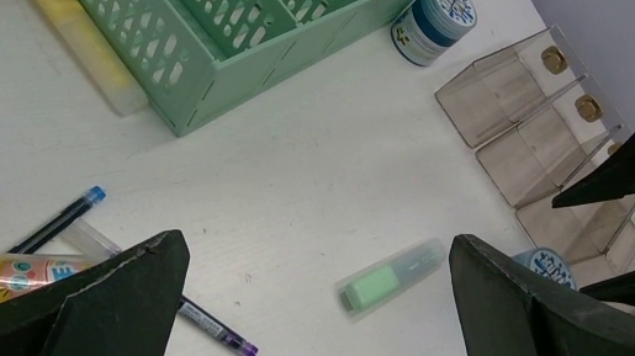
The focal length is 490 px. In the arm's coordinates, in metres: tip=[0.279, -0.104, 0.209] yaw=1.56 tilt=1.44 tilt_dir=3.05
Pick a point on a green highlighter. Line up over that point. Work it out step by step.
Green highlighter: at (369, 288)
Where the gripper would land: (162, 353)
Offset right in the image ≈ 0.141 m
Offset up in the image ≈ 0.061 m
Image right, in the arm's axes = (cos(yaw), sin(yaw)) = (cos(1.56), sin(1.56)) = (0.011, 1.000)
Image up, in the arm's axes = (-sin(yaw), cos(yaw)) = (-1.000, 0.011)
Move = offset right × image right + offset up × image up = 0.141 × (0.011, 1.000) + 0.061 × (-1.000, 0.011) = (-0.059, 0.142) m
Target = tip + move = (0.279, -0.104) + (-0.059, 0.142) = (0.220, 0.038) m
Length of the move = √((-0.059)² + 0.142²) = 0.154 m
Lined up before moving (within 0.02 m)? 0.154 ≥ 0.02, so no
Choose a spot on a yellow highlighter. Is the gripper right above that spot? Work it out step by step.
Yellow highlighter: at (116, 83)
Where the gripper would land: (162, 353)
Offset right in the image ≈ -0.068 m
Offset up in the image ≈ 0.173 m
Image right, in the arm's axes = (cos(yaw), sin(yaw)) = (cos(1.56), sin(1.56)) = (0.011, 1.000)
Image up, in the arm's axes = (-sin(yaw), cos(yaw)) = (-1.000, 0.011)
Move = offset right × image right + offset up × image up = -0.068 × (0.011, 1.000) + 0.173 × (-1.000, 0.011) = (-0.174, -0.066) m
Target = tip + move = (0.279, -0.104) + (-0.174, -0.066) = (0.105, -0.170) m
Length of the move = √((-0.174)² + (-0.066)²) = 0.186 m
Lined up (within 0.02 m)? 0.186 ≥ 0.02, so no
